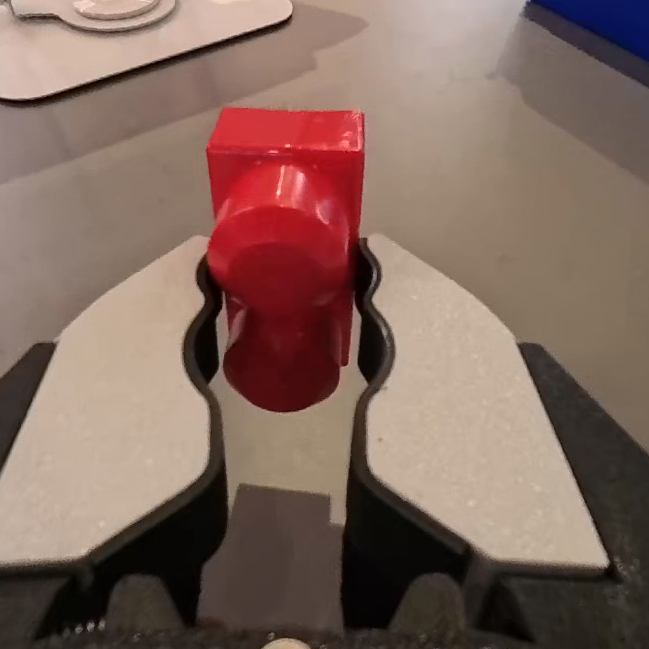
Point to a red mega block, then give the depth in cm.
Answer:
(288, 230), 9.9 cm

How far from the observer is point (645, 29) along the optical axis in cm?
37.7

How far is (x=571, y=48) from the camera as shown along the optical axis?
0.39 m

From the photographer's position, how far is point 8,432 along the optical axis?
7.6cm

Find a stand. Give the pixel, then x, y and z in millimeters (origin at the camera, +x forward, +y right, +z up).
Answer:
(116,25), at (367, -144, 209)

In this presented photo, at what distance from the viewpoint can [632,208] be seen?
0.29m

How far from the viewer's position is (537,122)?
1.104ft

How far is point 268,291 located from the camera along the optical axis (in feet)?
0.35

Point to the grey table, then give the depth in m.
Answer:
(569, 339), 0.242 m

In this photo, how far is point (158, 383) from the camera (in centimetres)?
8.5

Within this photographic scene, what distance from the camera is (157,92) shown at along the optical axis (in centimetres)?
33.6
